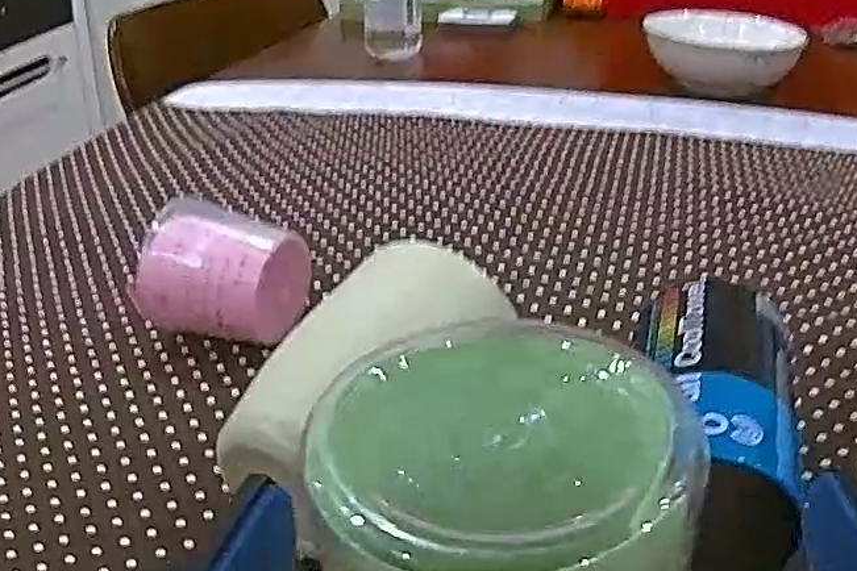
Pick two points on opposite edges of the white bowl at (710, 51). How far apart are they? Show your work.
Actual size ≈ 14.6 cm
Edges: (650, 49), (797, 59)
Size in pixels = √((797 − 650)² + (59 − 49)²) = 147 px
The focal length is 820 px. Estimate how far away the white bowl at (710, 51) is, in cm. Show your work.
Depth = focal length × actual size / size in pixels = 820 × 14.6 / 147 = 81.4 cm
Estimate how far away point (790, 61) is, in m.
0.766
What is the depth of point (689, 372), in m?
0.262
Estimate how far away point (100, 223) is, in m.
0.500
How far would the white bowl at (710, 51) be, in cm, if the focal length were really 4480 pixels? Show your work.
Depth = focal length × actual size / size in pixels = 4480 × 14.6 / 147 = 445.0 cm
